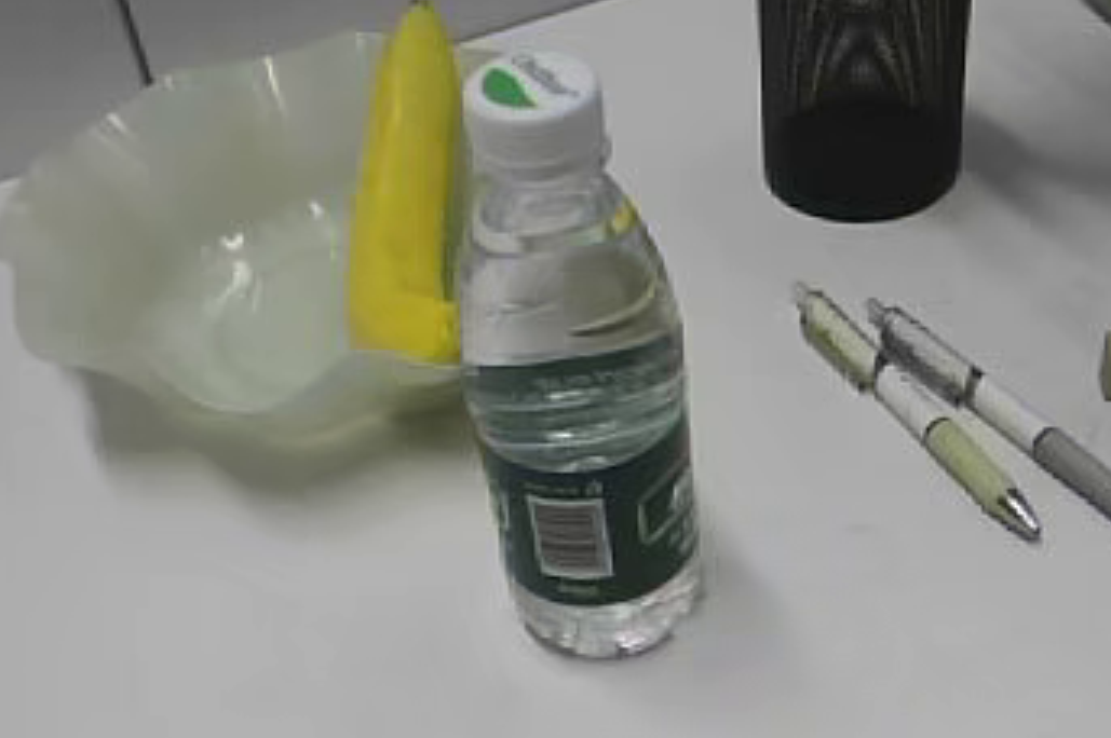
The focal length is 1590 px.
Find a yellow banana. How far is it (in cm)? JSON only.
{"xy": [400, 305], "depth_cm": 52.3}
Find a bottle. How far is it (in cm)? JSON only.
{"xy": [571, 328], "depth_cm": 38.7}
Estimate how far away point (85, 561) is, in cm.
51.0
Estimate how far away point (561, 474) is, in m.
0.41
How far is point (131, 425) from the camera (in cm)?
55.6
